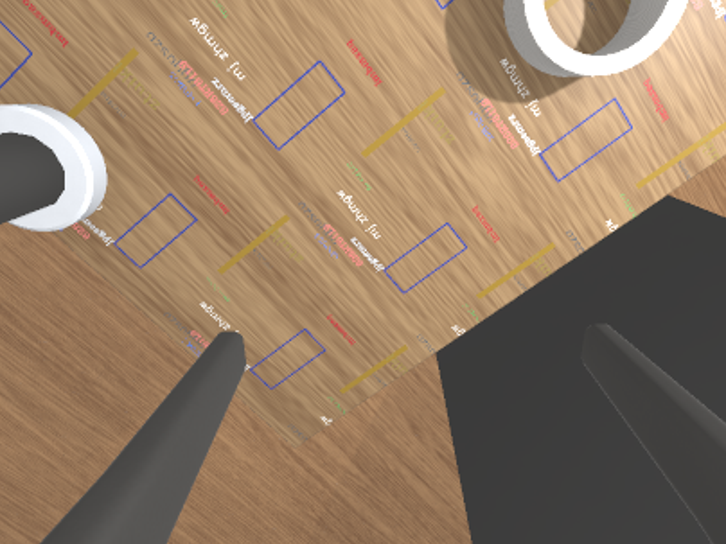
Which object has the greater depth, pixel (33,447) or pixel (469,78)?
Pixel (33,447).
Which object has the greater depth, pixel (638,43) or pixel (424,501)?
Pixel (424,501).
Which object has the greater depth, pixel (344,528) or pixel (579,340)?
Pixel (344,528).
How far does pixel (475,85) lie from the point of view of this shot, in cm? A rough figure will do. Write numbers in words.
Thirty-two centimetres.
